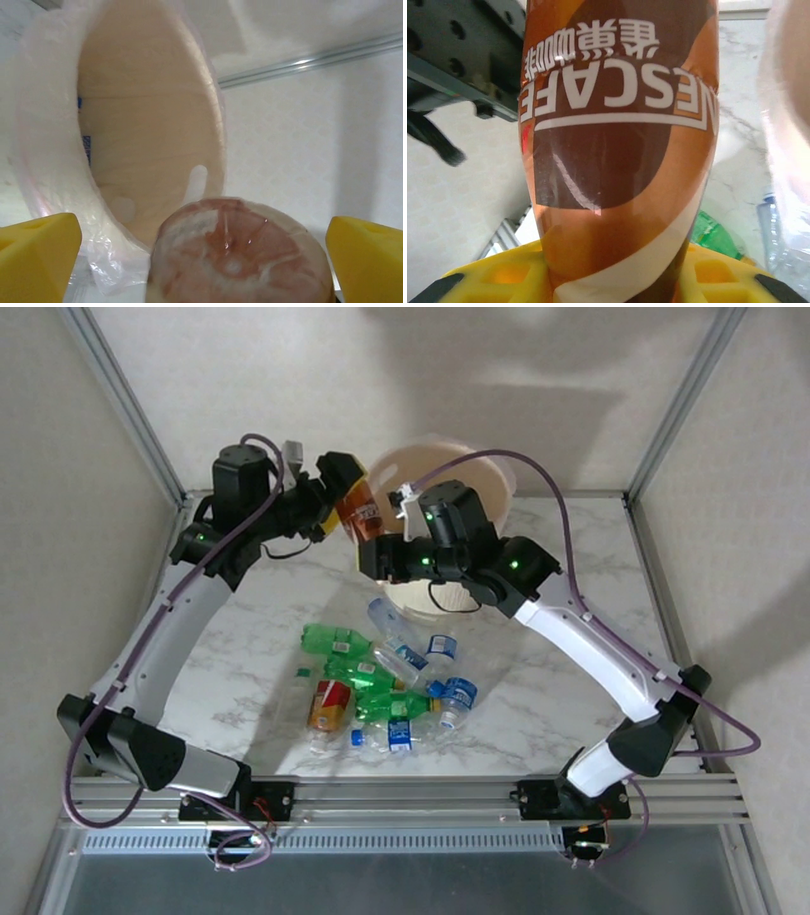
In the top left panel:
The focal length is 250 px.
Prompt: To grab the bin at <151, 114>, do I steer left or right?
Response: left

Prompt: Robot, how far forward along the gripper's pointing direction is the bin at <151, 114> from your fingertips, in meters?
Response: 0.315 m

